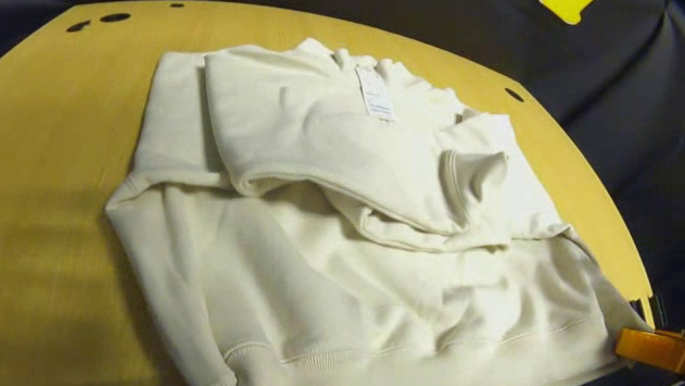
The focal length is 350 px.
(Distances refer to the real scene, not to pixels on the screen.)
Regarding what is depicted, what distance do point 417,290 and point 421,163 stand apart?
14.5cm

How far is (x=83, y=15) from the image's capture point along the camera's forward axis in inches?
16.20

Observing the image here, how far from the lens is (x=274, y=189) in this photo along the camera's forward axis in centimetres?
23.5

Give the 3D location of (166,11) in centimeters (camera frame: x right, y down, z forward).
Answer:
(-26.6, -37.6, 47.1)

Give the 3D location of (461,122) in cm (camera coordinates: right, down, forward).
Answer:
(15.4, -10.4, 41.6)

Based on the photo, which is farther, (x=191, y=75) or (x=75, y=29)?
(x=75, y=29)

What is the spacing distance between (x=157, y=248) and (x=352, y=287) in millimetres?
116

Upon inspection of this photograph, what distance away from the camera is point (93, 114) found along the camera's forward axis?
0.25 m

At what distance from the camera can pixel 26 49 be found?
1.018ft

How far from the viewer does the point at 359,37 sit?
58.5 centimetres

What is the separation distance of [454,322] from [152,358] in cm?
18.6

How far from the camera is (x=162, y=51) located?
36.6cm

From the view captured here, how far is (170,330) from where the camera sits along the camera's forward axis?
0.13 meters

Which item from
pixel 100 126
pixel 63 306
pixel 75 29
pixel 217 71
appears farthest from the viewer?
pixel 75 29

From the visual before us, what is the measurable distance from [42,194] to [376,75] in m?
0.42

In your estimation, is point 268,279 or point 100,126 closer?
point 268,279

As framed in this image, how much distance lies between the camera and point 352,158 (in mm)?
256

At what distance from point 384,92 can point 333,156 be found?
0.733ft

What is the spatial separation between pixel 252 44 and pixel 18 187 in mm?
368

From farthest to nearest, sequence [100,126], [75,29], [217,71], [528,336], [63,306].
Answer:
[75,29]
[217,71]
[100,126]
[528,336]
[63,306]

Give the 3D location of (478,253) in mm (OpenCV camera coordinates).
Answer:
(116, 52, 274)

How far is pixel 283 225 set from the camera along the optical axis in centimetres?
22.0
